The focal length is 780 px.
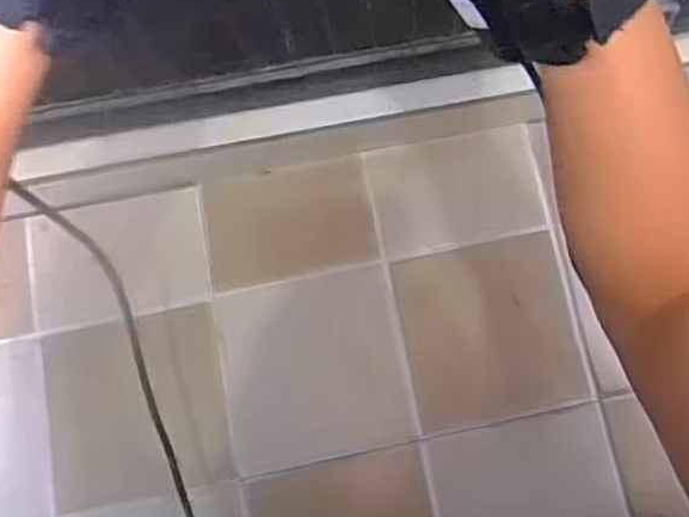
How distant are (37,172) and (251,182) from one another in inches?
6.69

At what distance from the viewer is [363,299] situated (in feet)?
2.19

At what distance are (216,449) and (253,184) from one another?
0.716 feet

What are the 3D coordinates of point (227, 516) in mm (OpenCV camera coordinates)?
(-89, 199, 644)

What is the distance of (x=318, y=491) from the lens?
84.9cm

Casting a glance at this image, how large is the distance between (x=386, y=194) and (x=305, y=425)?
0.670ft

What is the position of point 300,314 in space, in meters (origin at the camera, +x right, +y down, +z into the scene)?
(-0.036, 0.046, 0.674)

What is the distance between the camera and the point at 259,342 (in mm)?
672

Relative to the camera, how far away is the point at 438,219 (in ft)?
2.21

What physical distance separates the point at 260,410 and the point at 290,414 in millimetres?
25

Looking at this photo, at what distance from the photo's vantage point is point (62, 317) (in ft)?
2.25

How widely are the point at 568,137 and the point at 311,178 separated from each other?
386mm

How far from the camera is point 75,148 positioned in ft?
1.93

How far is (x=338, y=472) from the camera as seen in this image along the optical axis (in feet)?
2.78

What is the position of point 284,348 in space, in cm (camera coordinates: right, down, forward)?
(-4.8, 7.3, 67.2)

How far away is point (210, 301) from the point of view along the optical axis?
66.9cm

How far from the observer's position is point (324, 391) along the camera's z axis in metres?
0.67
